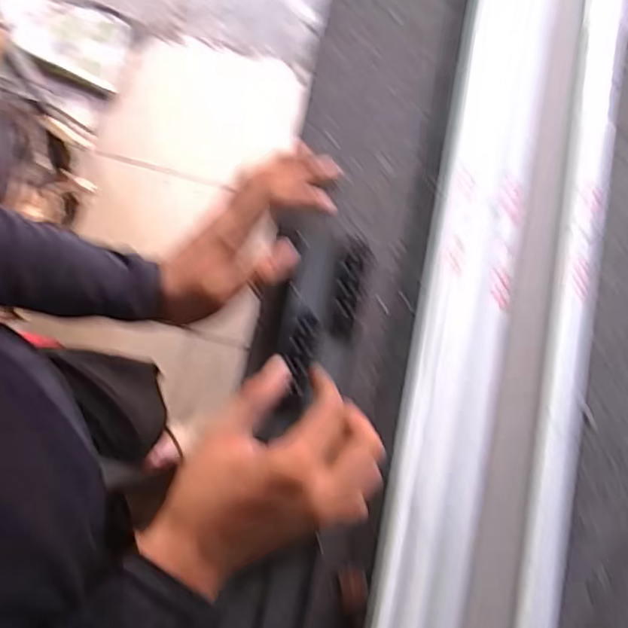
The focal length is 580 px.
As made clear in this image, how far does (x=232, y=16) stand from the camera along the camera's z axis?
170.7 cm

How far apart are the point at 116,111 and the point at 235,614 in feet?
5.16

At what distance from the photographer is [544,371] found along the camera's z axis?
0.44 m

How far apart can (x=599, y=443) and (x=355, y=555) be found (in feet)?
0.69

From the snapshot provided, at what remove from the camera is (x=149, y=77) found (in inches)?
65.57

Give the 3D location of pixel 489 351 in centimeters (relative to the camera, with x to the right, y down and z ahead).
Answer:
(13.6, 2.9, 44.4)

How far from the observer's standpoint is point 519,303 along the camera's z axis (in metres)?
0.46

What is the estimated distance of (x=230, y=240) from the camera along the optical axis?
0.45m

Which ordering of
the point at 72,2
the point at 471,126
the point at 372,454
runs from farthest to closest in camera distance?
the point at 72,2 > the point at 471,126 > the point at 372,454

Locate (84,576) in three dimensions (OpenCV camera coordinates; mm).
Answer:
(-150, 172, 377)

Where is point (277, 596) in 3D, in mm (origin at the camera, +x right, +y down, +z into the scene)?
(-26, 201, 409)

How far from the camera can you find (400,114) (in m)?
0.51

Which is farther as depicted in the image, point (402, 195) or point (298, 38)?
point (298, 38)

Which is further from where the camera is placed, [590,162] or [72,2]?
[72,2]

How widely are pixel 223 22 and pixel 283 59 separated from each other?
20.7cm

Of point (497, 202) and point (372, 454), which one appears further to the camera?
point (497, 202)

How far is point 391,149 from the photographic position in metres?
0.50

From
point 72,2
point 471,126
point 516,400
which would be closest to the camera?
point 516,400

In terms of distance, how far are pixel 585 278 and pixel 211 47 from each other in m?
1.51

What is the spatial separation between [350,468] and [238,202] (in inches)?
9.05

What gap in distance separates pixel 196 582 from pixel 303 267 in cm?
23.6

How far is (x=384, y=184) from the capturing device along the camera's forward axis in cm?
49.3

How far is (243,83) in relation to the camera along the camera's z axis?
1697mm
